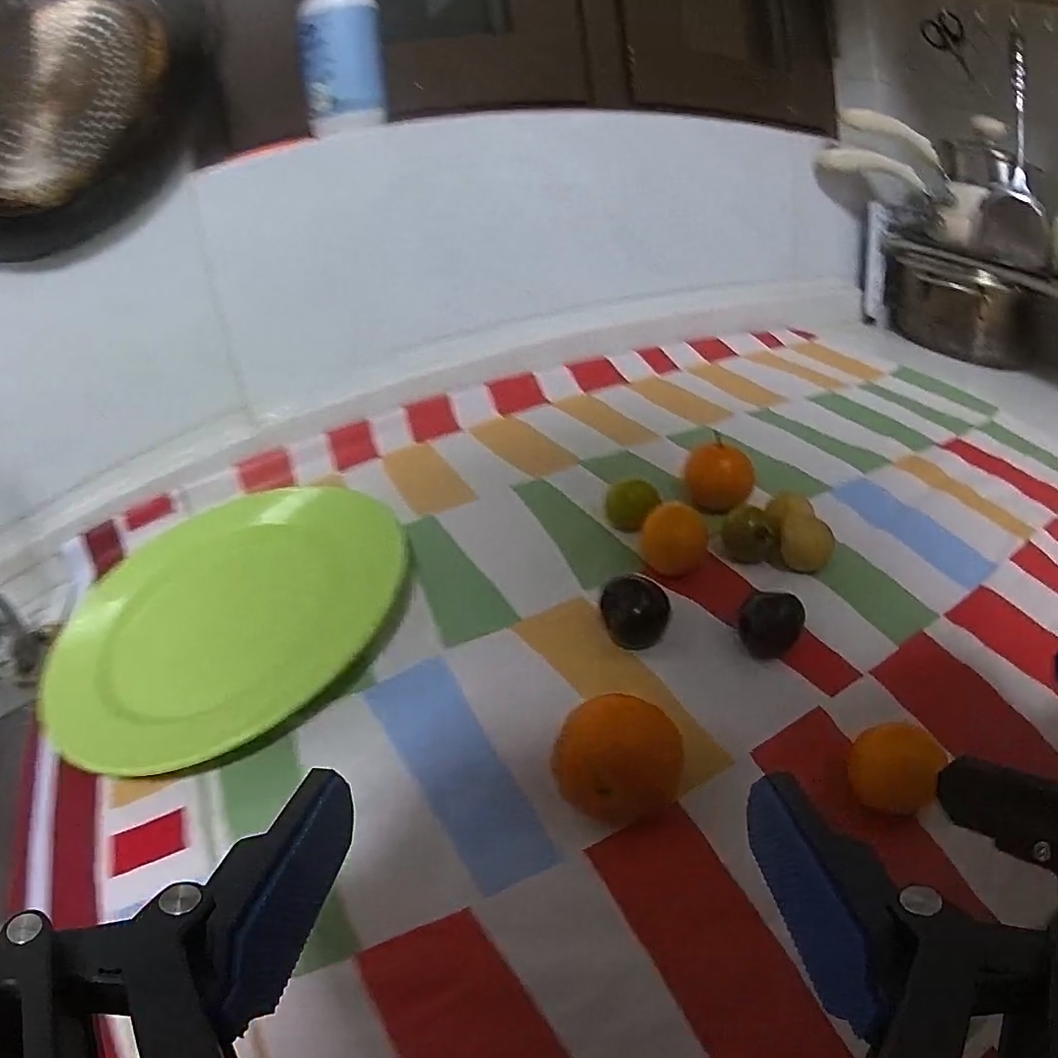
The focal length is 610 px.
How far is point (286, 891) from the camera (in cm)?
8.0
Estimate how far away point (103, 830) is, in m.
0.195
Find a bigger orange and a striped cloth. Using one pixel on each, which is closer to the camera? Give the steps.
Bigger orange: pixel (618, 746), depth ~ 17.1 cm
Striped cloth: pixel (536, 1018), depth ~ 14.3 cm
Compare the depths: 14.3 < 17.1
Closer to the camera: striped cloth
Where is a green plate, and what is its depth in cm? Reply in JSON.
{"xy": [224, 626], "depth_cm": 28.6}
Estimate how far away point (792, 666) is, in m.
0.234
